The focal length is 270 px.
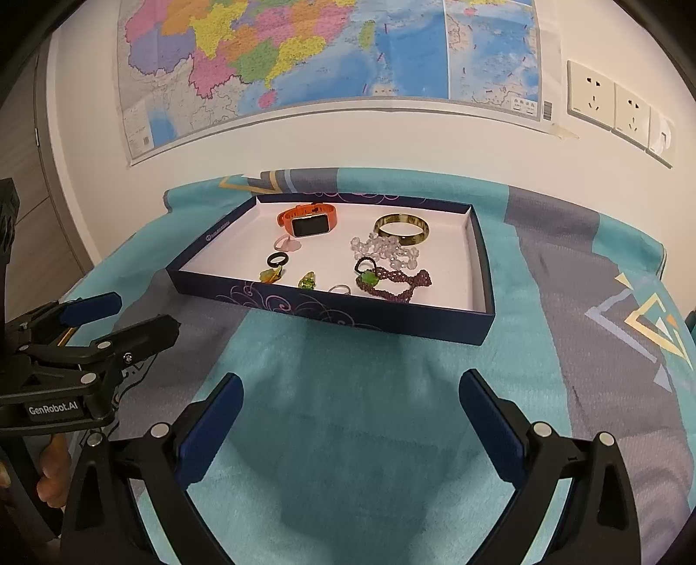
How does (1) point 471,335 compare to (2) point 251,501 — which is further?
(1) point 471,335

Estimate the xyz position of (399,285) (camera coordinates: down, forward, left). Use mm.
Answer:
(-14, 225, -43)

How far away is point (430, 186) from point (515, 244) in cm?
14.5

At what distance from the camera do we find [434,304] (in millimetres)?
206

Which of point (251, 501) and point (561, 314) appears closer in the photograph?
point (251, 501)

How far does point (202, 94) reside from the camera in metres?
0.330

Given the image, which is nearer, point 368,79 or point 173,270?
point 173,270

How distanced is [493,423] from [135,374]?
249 mm

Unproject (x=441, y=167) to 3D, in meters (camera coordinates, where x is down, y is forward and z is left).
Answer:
(-0.190, 0.331, -0.131)

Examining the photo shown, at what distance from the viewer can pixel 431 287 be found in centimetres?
22.0

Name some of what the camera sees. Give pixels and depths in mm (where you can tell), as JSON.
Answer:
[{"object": "green stone", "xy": [369, 278], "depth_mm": 224}, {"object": "black ring", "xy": [277, 260]}, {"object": "dark blue tray", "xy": [330, 310], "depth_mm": 190}, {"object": "mottled bangle", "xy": [402, 228]}, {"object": "orange smartwatch", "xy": [307, 221], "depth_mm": 287}]

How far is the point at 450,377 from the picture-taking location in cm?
15.7

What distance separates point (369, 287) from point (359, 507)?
16.4cm

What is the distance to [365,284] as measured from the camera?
0.223m

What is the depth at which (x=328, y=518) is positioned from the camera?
0.330 ft

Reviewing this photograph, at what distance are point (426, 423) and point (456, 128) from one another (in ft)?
1.167

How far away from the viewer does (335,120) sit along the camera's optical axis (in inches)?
12.96

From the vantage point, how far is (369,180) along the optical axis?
36.0 centimetres
